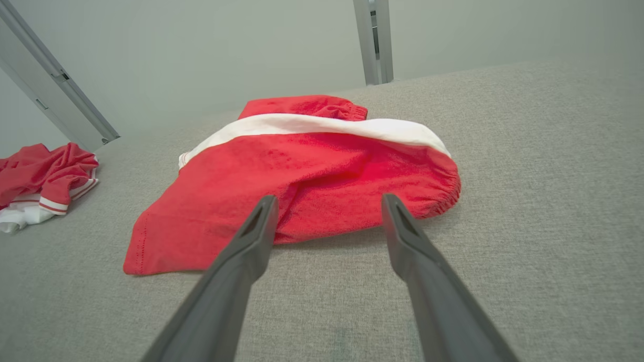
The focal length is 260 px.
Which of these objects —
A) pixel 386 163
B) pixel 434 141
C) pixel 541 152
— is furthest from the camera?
pixel 541 152

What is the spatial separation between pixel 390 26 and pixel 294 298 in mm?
668

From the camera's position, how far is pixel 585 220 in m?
0.175

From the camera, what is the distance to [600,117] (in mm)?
242

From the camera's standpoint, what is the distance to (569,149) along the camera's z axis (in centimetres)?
22.1

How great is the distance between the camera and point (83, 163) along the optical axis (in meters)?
0.413

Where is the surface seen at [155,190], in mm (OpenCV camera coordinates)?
(-216, 13, 331)

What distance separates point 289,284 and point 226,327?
140 millimetres

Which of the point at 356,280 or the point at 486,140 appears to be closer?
the point at 356,280

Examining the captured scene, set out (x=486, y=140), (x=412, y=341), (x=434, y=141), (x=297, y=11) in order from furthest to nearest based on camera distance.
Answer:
(x=297, y=11) > (x=486, y=140) > (x=434, y=141) > (x=412, y=341)

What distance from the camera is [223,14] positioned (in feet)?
2.150

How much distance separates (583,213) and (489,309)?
0.341 feet

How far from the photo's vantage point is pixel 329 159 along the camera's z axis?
205mm

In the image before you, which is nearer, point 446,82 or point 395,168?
point 395,168

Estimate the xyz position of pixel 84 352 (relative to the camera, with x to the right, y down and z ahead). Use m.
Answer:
(-0.200, 0.144, 0.204)

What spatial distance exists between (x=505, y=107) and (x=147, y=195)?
0.442 metres

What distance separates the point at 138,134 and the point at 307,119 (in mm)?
493

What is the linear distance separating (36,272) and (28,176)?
0.544ft

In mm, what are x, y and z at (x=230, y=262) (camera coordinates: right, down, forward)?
(-26, 23, 73)

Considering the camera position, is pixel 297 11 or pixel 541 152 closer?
pixel 541 152

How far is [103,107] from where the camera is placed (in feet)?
2.976

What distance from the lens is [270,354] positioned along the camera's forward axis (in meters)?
0.167

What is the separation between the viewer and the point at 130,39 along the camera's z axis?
725 millimetres
